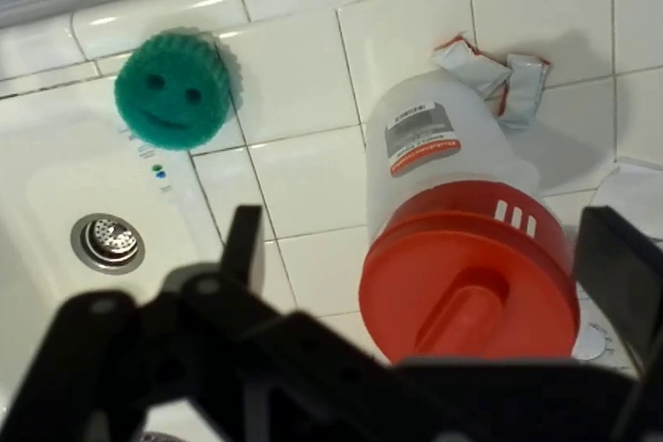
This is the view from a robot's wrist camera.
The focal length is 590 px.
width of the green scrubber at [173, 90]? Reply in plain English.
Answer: To grasp the green scrubber at [173, 90], the gripper must open about 0.101 meters.
